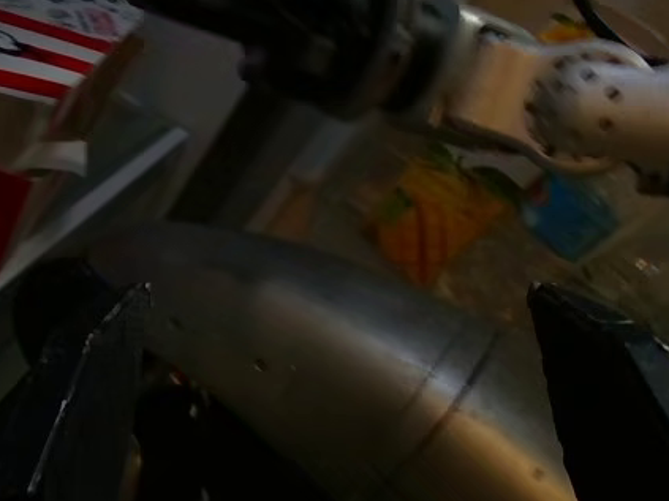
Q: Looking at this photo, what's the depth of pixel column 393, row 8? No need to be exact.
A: Around 24 cm.
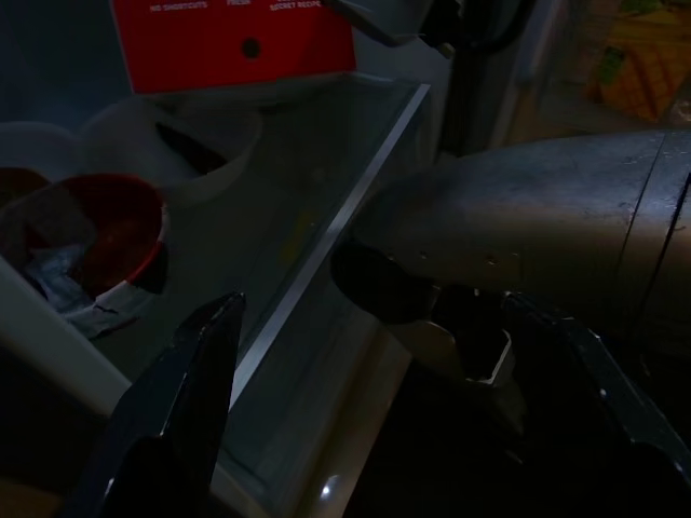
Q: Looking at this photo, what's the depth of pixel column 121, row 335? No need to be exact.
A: Around 34 cm.
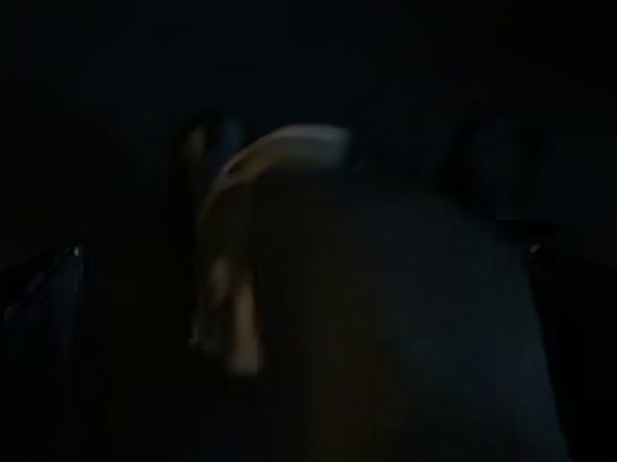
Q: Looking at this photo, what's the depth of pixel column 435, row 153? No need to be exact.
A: Around 68 cm.
